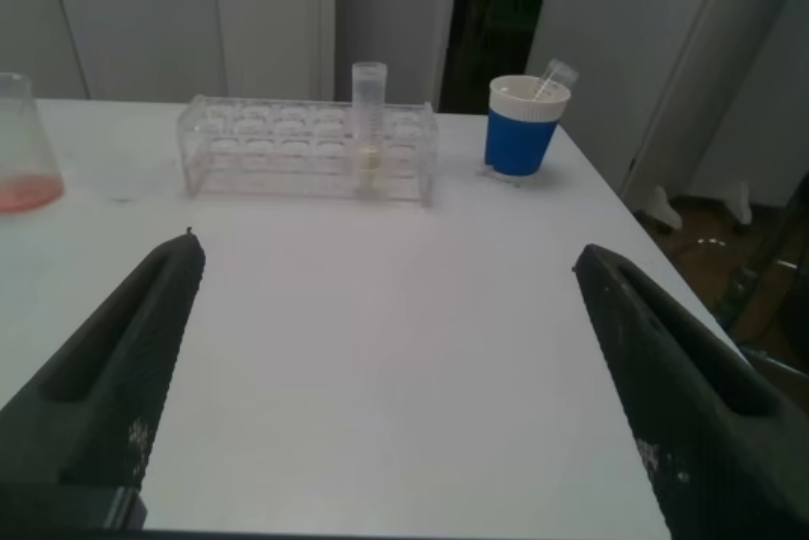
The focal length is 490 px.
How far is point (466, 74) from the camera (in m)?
2.79
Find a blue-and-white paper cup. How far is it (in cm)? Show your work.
Pixel: (522, 120)
Edge pixels: (523, 175), (531, 76)
Apparent span = sqrt((531 - 523)**2 + (175 - 76)**2) = 99 px
True span ~ 10.3 cm
Depth = focal length * true span / apparent span = 490 * 10.3 / 99 = 51.0 cm
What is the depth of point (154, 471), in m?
0.26
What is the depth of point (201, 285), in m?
0.38
